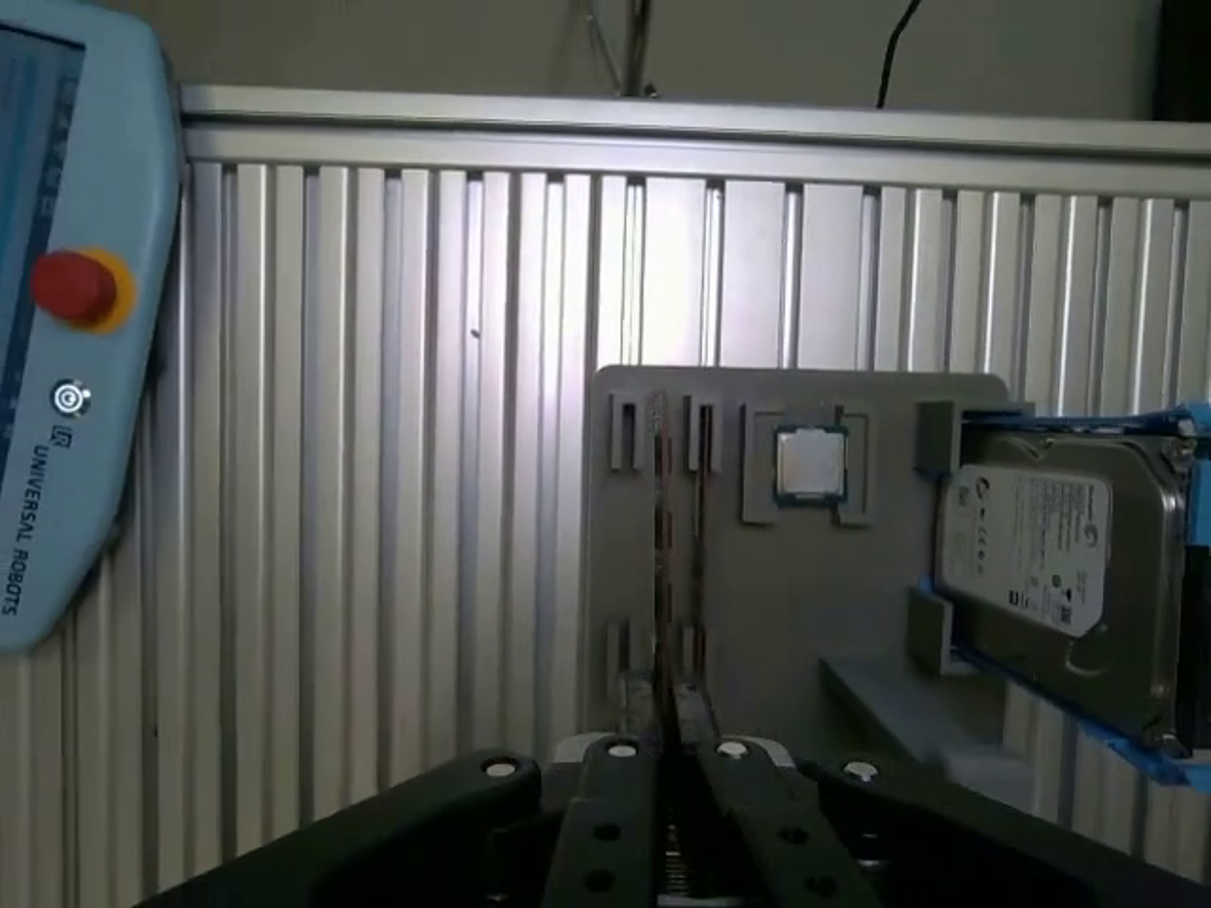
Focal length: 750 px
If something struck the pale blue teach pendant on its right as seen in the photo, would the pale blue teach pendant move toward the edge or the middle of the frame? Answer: the edge
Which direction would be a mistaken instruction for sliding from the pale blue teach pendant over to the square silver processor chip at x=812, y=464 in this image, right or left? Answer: left
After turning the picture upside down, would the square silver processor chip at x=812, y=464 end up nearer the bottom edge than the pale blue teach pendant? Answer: no
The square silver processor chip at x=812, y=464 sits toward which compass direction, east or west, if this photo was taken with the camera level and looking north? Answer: east
